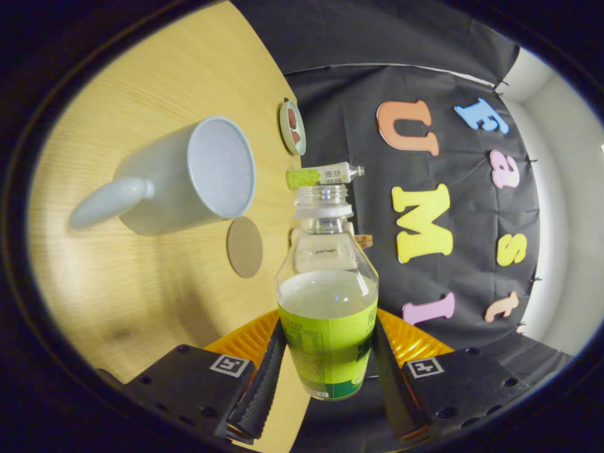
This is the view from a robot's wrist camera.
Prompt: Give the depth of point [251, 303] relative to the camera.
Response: Approximately 11.4 inches

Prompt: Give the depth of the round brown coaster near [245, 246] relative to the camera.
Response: Approximately 12.0 inches

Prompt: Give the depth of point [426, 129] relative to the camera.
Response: Approximately 25.9 inches

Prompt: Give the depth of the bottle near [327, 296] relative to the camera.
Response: Approximately 3.9 inches

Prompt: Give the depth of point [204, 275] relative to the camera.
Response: Approximately 8.6 inches

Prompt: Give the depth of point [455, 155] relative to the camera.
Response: Approximately 25.4 inches

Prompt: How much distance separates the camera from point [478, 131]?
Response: Approximately 23.5 inches

